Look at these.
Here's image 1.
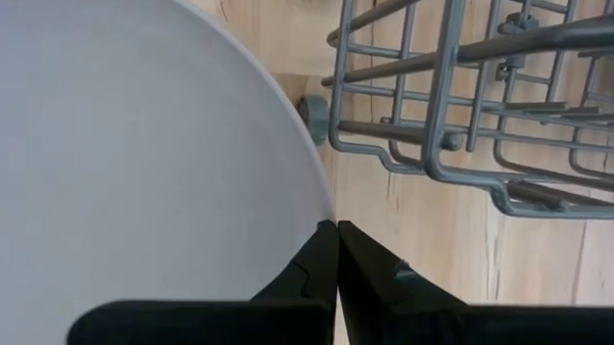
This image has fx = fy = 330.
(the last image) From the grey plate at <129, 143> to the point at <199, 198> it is 3.7 centimetres.
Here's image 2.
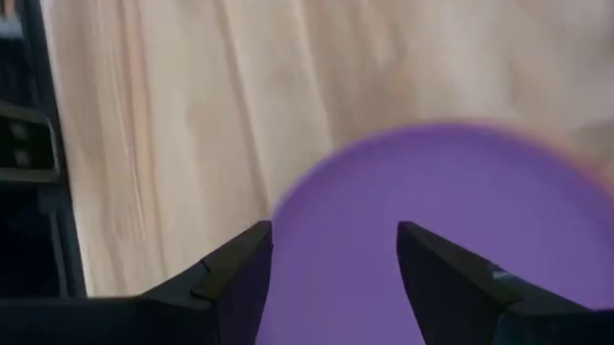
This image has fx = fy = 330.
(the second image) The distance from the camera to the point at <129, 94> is 23.5 centimetres.
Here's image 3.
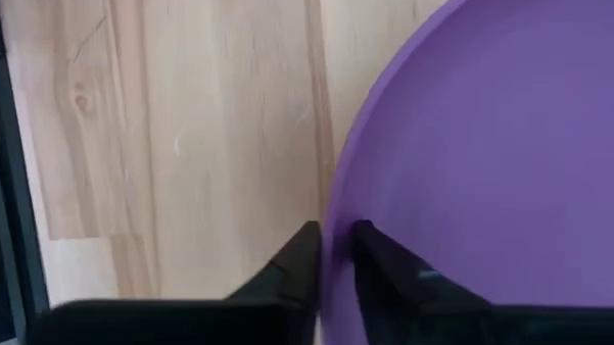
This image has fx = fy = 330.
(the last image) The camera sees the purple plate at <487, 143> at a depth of 11.1 centimetres.
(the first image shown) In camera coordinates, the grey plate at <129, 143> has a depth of 13.8 centimetres.
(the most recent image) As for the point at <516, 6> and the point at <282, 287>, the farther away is the point at <516, 6>.
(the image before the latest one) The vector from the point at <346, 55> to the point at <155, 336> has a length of 20.5 centimetres.
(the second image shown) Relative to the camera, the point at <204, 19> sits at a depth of 23.0 centimetres.
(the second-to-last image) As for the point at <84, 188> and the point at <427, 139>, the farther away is the point at <84, 188>.
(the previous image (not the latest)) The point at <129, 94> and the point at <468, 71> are 22.8 centimetres apart.
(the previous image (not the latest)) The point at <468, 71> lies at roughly 20.1 centimetres from the camera.
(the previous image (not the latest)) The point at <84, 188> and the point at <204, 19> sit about 14.7 centimetres from each other.
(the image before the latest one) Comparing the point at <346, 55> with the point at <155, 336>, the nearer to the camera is the point at <155, 336>.
